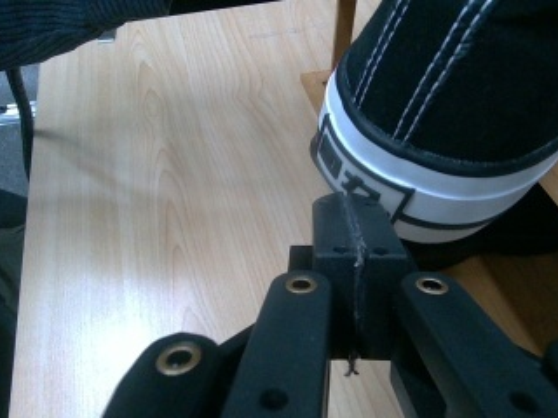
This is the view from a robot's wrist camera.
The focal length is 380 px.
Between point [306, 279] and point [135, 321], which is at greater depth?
point [135, 321]
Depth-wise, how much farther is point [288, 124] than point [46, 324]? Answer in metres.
0.115
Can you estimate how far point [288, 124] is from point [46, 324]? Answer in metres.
0.288
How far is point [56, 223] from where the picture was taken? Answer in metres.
0.356
